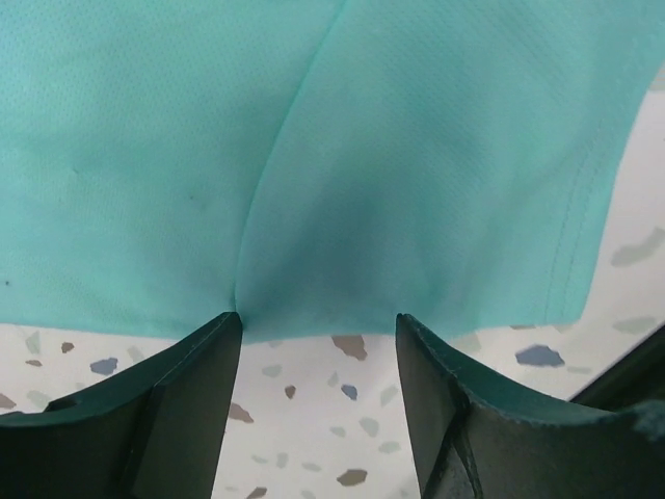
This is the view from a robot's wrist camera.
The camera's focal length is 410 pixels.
Current distance from fingertips to the teal fabric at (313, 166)? Roughly is fine.
6 cm
